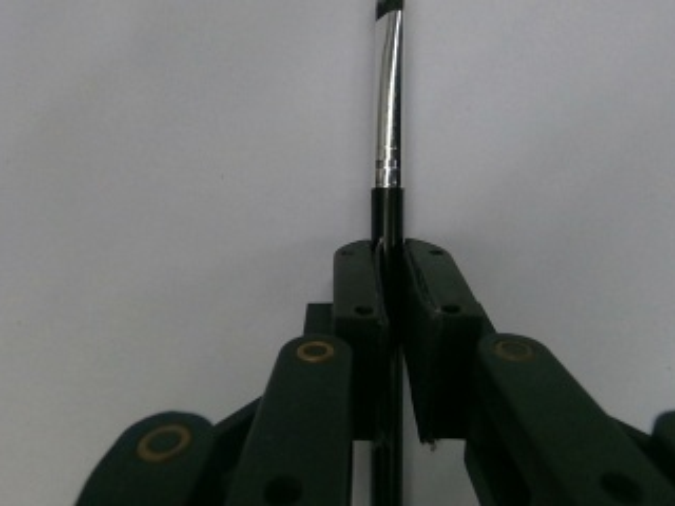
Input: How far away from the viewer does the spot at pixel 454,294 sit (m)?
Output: 0.079 metres
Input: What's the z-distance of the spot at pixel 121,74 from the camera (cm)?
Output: 11.6 centimetres
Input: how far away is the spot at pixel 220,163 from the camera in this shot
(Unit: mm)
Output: 114 millimetres
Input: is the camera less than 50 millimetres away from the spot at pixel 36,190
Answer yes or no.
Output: No
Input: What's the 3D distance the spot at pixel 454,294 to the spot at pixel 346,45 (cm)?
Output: 7.0 centimetres
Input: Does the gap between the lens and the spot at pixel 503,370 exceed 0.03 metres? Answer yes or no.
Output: Yes
